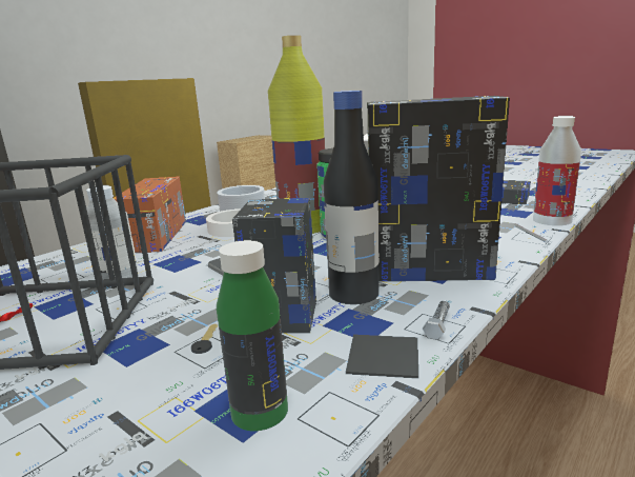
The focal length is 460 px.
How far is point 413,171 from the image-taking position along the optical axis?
53.3 centimetres

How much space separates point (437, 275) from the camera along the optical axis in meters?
0.572

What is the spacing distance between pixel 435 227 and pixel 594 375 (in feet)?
4.764

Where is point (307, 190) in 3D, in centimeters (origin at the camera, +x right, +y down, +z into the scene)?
(-1.6, -7.9, 75.6)

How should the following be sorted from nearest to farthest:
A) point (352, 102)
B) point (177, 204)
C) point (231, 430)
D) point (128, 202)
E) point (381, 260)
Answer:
point (231, 430), point (352, 102), point (381, 260), point (128, 202), point (177, 204)

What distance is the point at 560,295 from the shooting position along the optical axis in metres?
1.626

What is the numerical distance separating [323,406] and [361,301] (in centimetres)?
17.9

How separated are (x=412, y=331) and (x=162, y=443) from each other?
251mm

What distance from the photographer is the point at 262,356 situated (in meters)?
0.325

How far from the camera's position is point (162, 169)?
2.140m

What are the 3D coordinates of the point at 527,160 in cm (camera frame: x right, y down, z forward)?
(59.5, -22.1, 130.9)

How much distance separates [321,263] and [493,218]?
0.776ft

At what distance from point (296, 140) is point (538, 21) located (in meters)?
1.136

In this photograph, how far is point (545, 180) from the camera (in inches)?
29.23

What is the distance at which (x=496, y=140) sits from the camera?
0.515 metres

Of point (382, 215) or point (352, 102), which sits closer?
point (352, 102)

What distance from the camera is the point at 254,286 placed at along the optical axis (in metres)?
0.315

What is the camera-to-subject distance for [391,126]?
51.9 centimetres

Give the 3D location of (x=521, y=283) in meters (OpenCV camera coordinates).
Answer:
(0.247, 0.055, 0.556)

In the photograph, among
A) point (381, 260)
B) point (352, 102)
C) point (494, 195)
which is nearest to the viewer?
point (352, 102)

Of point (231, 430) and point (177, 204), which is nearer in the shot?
point (231, 430)

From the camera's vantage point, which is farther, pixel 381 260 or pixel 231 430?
pixel 381 260

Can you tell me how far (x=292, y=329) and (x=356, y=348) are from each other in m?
0.072
